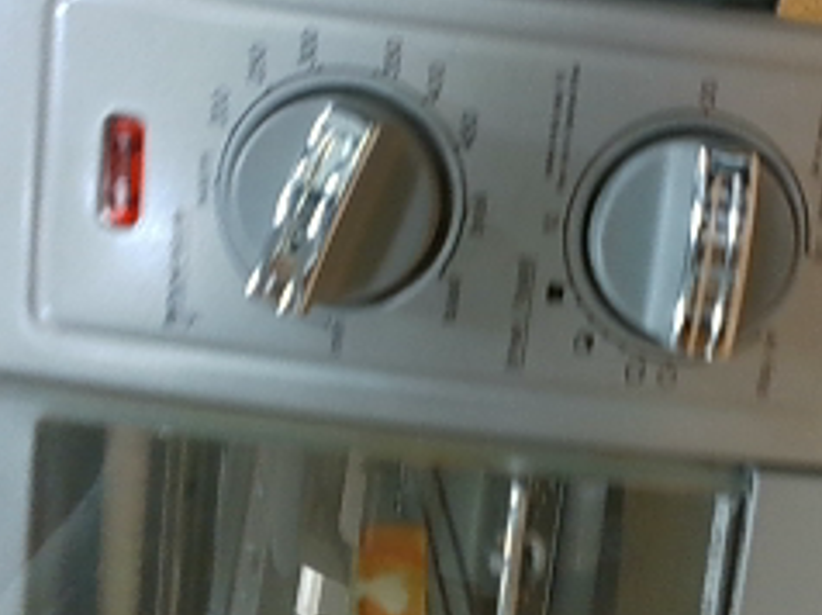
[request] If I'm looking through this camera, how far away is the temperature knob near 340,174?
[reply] Approximately 16.2cm
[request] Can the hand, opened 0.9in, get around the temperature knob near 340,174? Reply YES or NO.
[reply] NO
